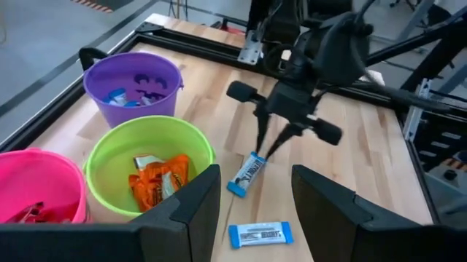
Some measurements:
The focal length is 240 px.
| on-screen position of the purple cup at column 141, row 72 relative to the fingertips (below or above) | Above. |
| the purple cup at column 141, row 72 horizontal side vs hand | Left. |
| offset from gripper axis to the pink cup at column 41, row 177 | Left: 25.5 centimeters, down: 9.8 centimeters. |
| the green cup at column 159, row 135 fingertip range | 27.6 centimeters. |
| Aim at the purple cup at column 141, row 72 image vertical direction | Up. |
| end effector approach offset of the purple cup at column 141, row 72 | 36.6 centimeters. |
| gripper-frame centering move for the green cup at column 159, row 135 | Left: 12.5 centimeters, down: 6.9 centimeters. |
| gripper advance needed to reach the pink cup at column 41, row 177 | 15.9 centimeters. |
